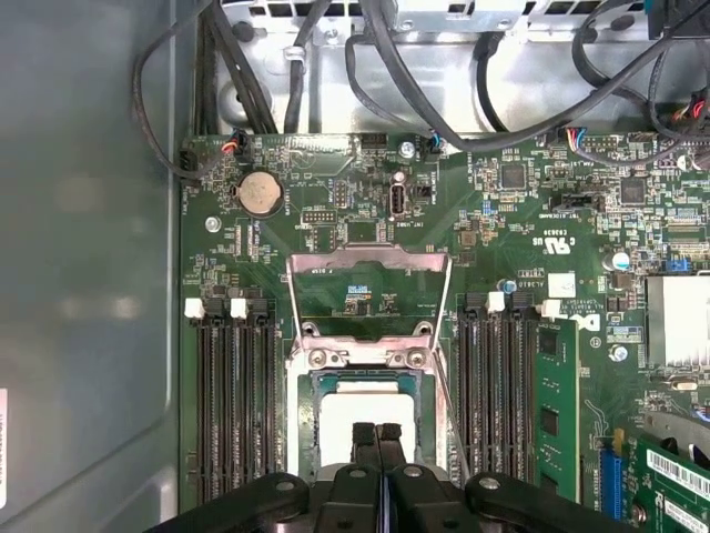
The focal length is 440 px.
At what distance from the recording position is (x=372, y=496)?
0.097 metres

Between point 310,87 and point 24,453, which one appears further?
point 310,87

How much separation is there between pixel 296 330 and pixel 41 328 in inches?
4.00

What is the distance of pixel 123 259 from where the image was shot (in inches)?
6.59

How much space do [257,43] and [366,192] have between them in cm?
10.4

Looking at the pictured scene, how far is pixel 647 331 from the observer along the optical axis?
210 mm

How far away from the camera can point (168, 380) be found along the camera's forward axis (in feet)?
0.671

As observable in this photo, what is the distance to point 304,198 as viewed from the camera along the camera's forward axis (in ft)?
0.703

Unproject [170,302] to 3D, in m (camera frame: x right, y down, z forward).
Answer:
(-0.085, 0.015, 0.206)

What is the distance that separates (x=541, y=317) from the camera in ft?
0.647

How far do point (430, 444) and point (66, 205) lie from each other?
177 mm

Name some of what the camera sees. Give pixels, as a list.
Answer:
- cpu cover [368, 261]

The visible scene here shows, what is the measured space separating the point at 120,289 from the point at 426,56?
18.6 centimetres

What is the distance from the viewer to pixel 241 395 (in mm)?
208

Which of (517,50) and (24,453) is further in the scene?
(517,50)

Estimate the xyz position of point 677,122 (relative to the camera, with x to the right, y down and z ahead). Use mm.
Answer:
(157, -72, 210)

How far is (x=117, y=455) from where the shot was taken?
16.2 centimetres
